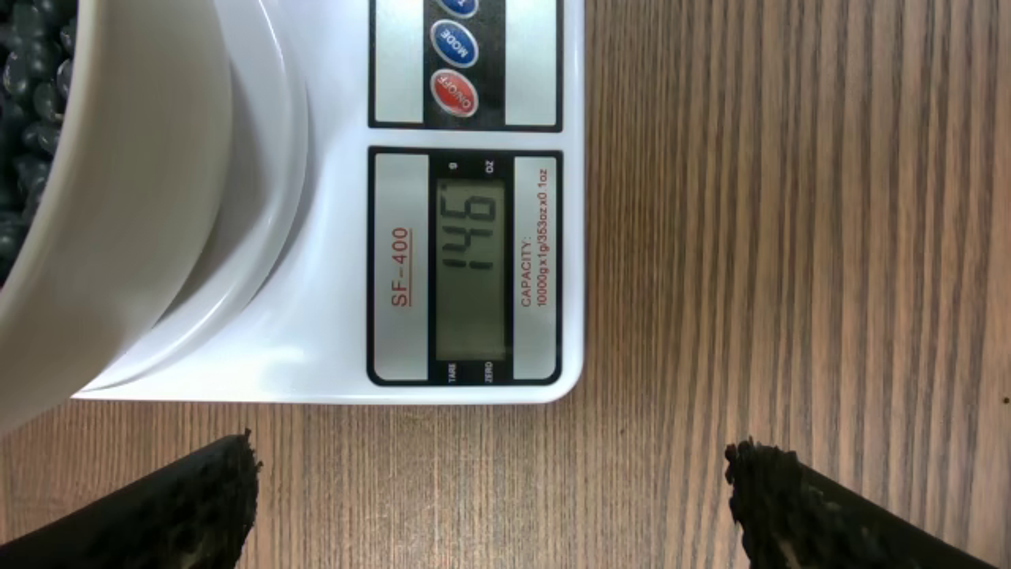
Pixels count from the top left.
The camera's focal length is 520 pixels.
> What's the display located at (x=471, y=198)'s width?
Approximately 19 mm.
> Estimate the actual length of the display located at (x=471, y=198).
Approximately 51 mm.
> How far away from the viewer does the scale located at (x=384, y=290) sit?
Approximately 146 mm.
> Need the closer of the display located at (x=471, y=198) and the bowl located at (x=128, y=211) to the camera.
The bowl.
